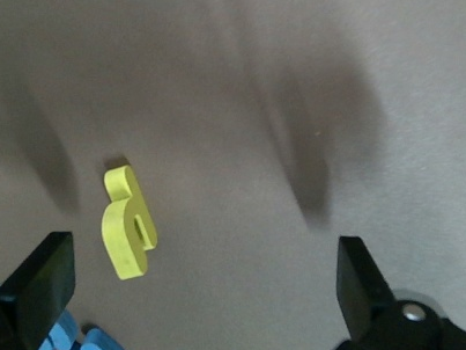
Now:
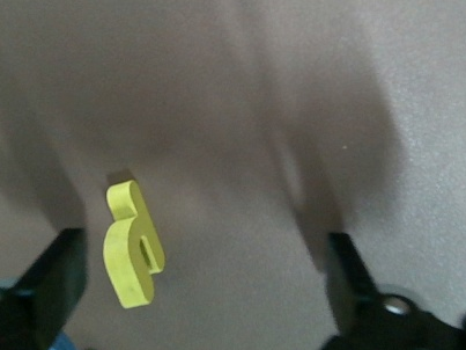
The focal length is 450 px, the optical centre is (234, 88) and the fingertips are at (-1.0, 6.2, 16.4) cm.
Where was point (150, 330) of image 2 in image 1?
[146, 301]
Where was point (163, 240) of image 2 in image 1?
[156, 218]
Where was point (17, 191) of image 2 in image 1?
[20, 172]
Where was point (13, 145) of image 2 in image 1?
[16, 129]
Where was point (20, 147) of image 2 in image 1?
[22, 131]
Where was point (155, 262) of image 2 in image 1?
[148, 240]
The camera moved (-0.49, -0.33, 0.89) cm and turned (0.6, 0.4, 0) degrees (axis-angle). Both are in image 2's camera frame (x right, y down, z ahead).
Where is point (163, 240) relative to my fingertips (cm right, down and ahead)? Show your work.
In image 1: (156, 218)
Lens distortion: small
Without the rotation = (156, 218) rotated by (-0.6, -0.4, 0) degrees = (153, 223)
Disparity in y = 223 - 240 = -17 px
Pixels from centre = 223 - 88 = 135 px
Depth = (focal length * move down - pixels from centre * move ahead) / disparity = (450 * (-0.33) - 135 * 0.89) / (-17) = (-148.5 - 120.15) / (-17) = -268.65 / (-17) = 15.8 cm
Right of the camera = (x - centre x) * depth / focal length = (163 - 234) * 15.8 / 450 = -2.5 cm
Down from the camera = (y - centre y) * depth / focal length = (240 - 88) * 15.8 / 450 = 5.3 cm
From the fingertips = (right, down, depth) - fingertips = (-2.5, 5.3, 15.8) - (-1.0, 6.2, 16.4) = (-1.5, -0.9, -0.6) cm
Between the fingers? yes
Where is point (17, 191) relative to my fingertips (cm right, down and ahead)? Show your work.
In image 1: (20, 172)
Lens distortion: small
Without the rotation = (20, 172) rotated by (-0.6, -0.4, 0) degrees = (16, 177)
Disparity in y = 177 - 191 = -14 px
Pixels from centre = 177 - 88 = 89 px
Depth = (focal length * move down - pixels from centre * move ahead) / disparity = (450 * (-0.33) - 89 * 0.89) / (-14) = (-148.5 - 79.21) / (-14) = -227.71 / (-14) = 16.3 cm
Right of the camera = (x - centre x) * depth / focal length = (17 - 234) * 16.3 / 450 = -7.9 cm
Down from the camera = (y - centre y) * depth / focal length = (191 - 88) * 16.3 / 450 = 3.7 cm
From the fingertips = (right, down, depth) - fingertips = (-7.9, 3.7, 16.3) - (-1.0, 6.2, 16.4) = (-6.9, -2.5, -0.1) cm
Between the fingers? no
